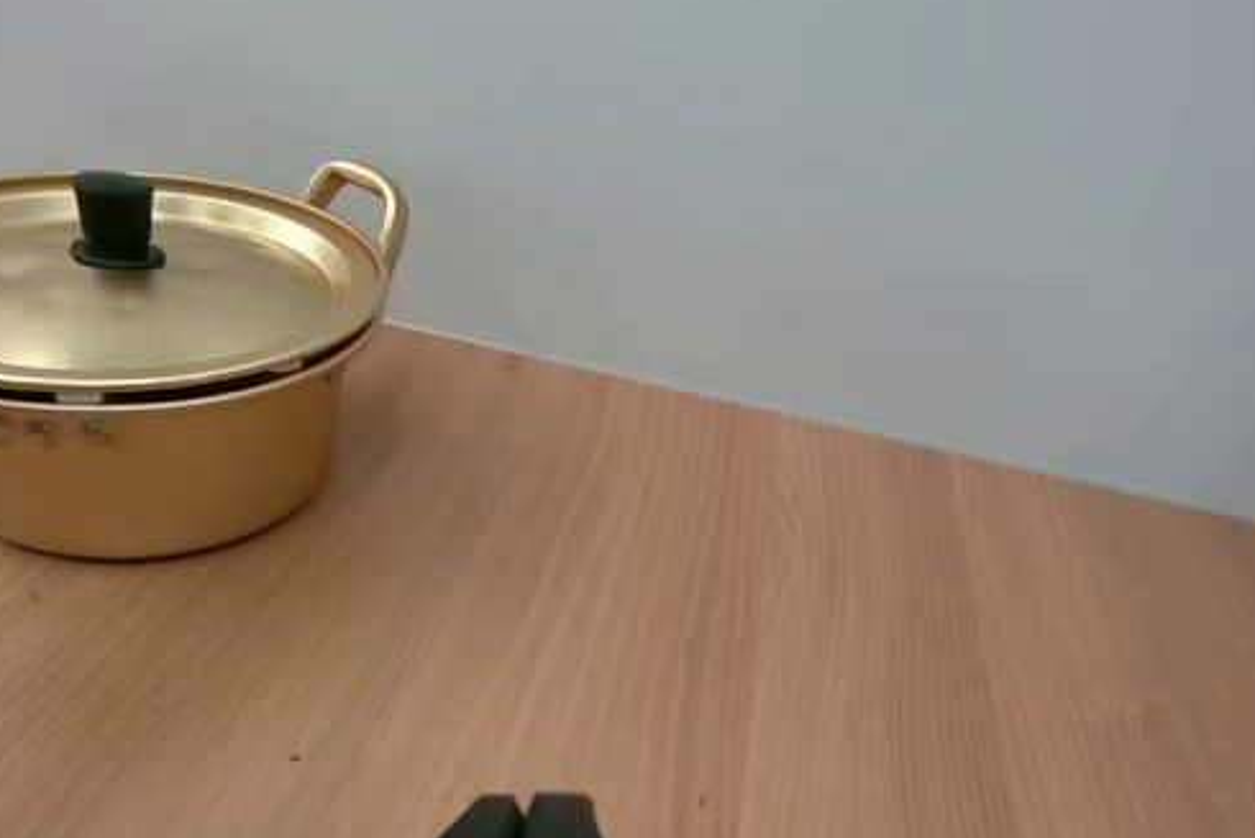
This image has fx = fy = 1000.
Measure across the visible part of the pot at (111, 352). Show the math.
Actual span ≈ 12.0 cm
Edges: (108, 172), (120, 556)
Apparent span = √((120 − 108)² + (556 − 172)²) = 384 px
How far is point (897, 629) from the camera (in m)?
0.364
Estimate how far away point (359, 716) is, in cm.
28.6
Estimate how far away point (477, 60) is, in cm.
41.2
